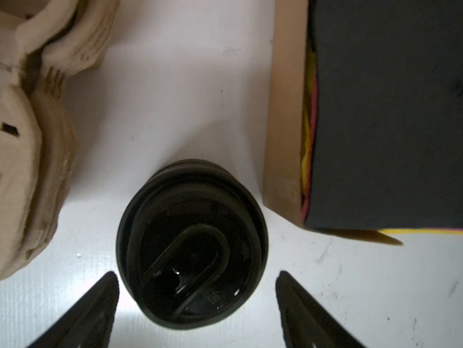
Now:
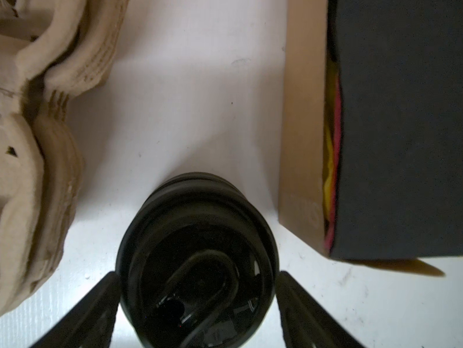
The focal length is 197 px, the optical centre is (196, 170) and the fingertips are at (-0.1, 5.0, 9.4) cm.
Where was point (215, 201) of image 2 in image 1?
[208, 182]
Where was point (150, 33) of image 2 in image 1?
[144, 20]
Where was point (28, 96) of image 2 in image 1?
[26, 71]
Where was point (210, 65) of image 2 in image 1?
[202, 53]
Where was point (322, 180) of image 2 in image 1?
[299, 158]
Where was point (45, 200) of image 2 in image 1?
[41, 171]
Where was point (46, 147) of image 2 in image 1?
[43, 121]
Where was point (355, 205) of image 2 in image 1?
[327, 180]
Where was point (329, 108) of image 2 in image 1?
[307, 93]
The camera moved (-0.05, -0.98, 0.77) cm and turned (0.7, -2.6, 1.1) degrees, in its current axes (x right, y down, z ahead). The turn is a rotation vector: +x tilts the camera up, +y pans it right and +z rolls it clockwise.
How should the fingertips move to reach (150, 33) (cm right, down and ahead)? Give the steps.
Same point in image 1: (144, 20)
Lens distortion: small
With the camera's turn undone = (144, 20) rotated by (-0.7, 2.6, -1.1) degrees = (151, 26)
Disparity in y = 26 - 33 = -7 px, too small to triangulate
Depth by eye ≈ 14.6 cm
Right of the camera ≈ -3.4 cm
Down from the camera ≈ -9.5 cm
Offset = (right, down, depth) - fingertips = (-3.4, -9.5, 14.6) - (-0.1, 5.0, 9.4) = (-3.3, -14.5, 5.2) cm
Between the fingers? no
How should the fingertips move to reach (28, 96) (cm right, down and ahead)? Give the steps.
Same point in image 1: (26, 71)
Lens distortion: small, but non-square pixels can throw off triangulation
Depth by eye ≈ 8.8 cm
Right of the camera ≈ -7.6 cm
Down from the camera ≈ -3.1 cm
Offset = (right, down, depth) - fingertips = (-7.6, -3.1, 8.8) - (-0.1, 5.0, 9.4) = (-7.5, -8.1, -0.6) cm
Between the fingers? no
